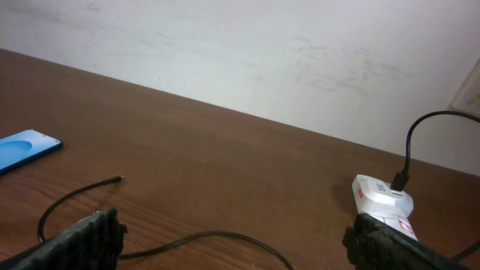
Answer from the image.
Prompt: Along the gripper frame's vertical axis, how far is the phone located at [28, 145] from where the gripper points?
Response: down: 9.8 cm

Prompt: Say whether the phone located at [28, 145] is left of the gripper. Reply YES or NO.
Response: YES

